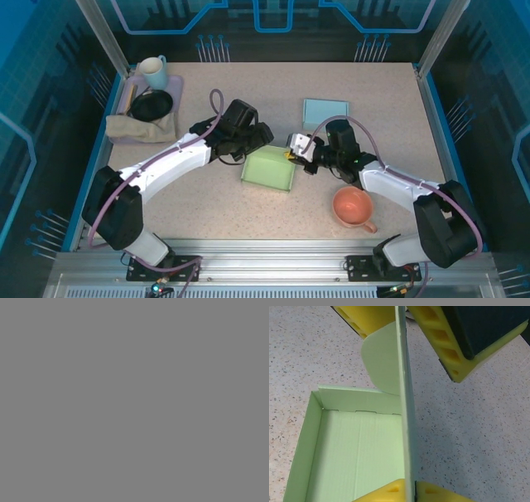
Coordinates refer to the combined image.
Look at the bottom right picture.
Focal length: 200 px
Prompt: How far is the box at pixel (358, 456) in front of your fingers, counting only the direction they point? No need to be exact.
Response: approx. 0.11m

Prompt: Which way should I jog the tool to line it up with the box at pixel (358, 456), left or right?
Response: left

